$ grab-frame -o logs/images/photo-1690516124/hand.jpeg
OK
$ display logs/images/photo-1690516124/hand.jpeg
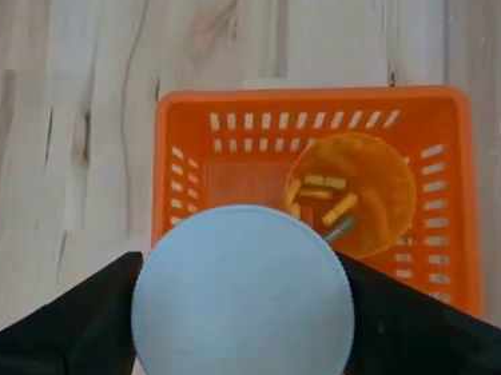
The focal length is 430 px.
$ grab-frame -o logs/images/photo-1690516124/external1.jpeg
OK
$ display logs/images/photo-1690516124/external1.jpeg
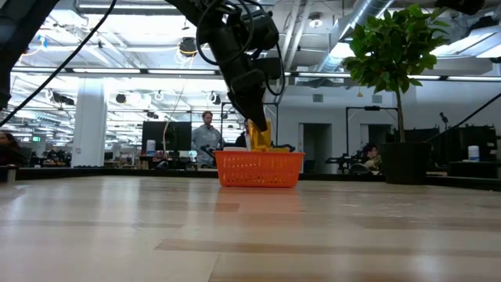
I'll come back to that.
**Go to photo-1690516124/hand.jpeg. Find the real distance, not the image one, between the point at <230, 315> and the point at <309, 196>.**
13 cm

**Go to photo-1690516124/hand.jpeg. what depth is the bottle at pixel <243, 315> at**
8 cm

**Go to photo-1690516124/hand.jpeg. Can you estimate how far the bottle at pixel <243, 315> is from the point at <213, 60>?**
17 cm

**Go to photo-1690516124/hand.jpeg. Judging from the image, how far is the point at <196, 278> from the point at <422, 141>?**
13 cm

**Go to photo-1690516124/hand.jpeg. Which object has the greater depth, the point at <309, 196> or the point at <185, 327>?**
the point at <309, 196>

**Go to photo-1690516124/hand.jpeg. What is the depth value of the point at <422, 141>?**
18 cm

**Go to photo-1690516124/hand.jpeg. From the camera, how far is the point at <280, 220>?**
9 cm

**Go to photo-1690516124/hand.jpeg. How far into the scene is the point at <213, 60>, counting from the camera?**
22 cm

